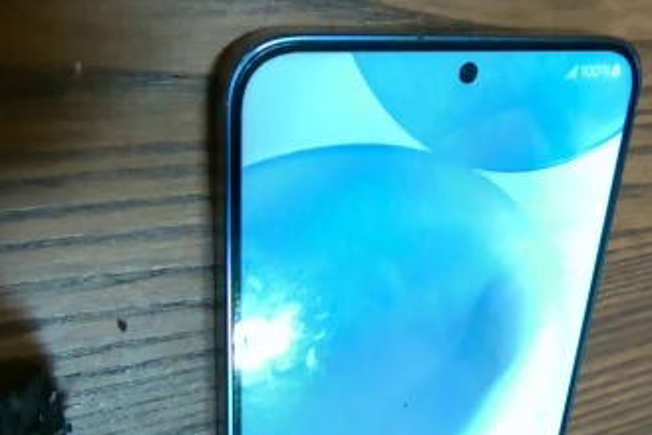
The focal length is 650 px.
Query: Please say distance from gripper finger tip until the phone at (420,296). Say it as you would aloud.
Result: two centimetres
